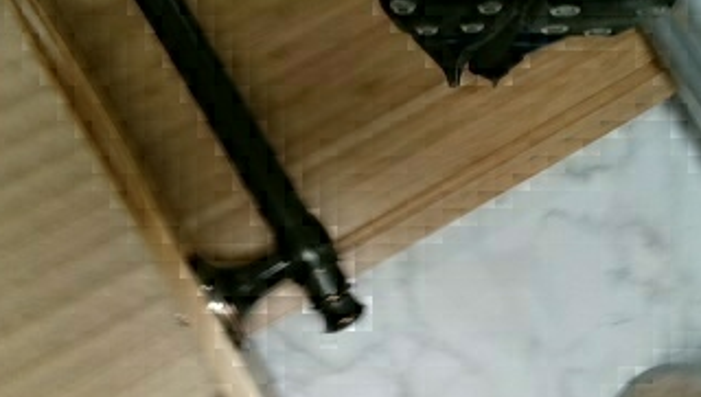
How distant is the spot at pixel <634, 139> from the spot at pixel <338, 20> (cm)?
19.9
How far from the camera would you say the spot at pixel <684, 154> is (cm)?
43.0
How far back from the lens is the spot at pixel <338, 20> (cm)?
41.0
